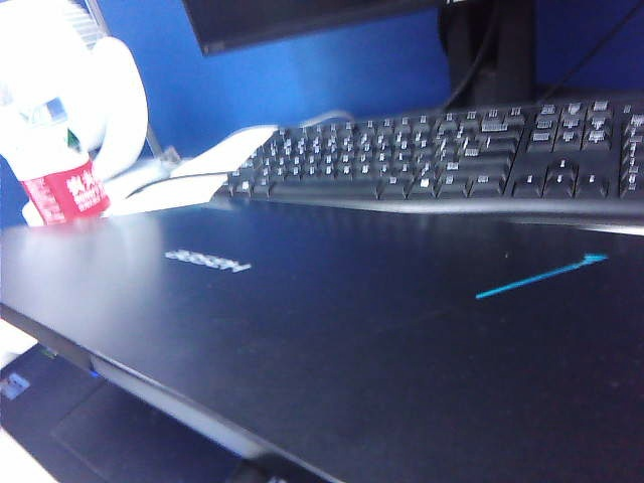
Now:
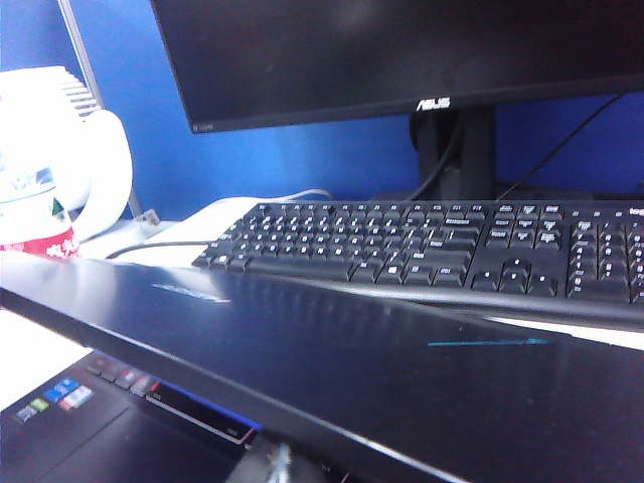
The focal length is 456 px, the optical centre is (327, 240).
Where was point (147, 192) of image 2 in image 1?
[164, 129]
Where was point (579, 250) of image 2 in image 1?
[632, 147]
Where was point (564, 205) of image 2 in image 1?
[613, 102]
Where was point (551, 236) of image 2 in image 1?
[600, 135]
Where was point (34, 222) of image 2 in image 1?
[51, 156]
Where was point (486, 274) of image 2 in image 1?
[528, 179]
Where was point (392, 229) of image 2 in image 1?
[423, 143]
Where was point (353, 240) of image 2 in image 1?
[381, 158]
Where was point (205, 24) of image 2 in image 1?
out of view
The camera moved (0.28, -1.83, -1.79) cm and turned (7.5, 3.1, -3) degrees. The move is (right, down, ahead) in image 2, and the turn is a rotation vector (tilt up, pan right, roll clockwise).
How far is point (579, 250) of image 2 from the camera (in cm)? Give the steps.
Same point in image 1: (632, 147)
Lens distortion: small
Without the rotation = (632, 147) rotated by (-7.5, -3.1, 3) degrees = (596, 225)
Parallax in y = 225 − 250 = -25 px
Pixels from centre = 225 − 240 = -15 px
Depth = (focal length × move down − pixels from centre × move ahead) ÷ parallax = (456 × (-1.83) − (-15) × (-1.79)) ÷ (-25) = (-834.48 − 26.85) ÷ (-25) = -861.33 ÷ (-25) = 34.5 cm
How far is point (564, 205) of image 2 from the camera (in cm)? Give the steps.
Same point in image 1: (613, 102)
Lens distortion: small
Without the rotation = (613, 102) rotated by (-7.5, -3.1, 3) degrees = (577, 182)
Parallax in y = 182 − 205 = -23 px
Pixels from centre = 182 − 240 = -58 px
Depth = (focal length × move down − pixels from centre × move ahead) ÷ parallax = (456 × (-1.83) − (-58) × (-1.79)) ÷ (-23) = (-834.48 − 103.82) ÷ (-23) = -938.3 ÷ (-23) = 40.8 cm
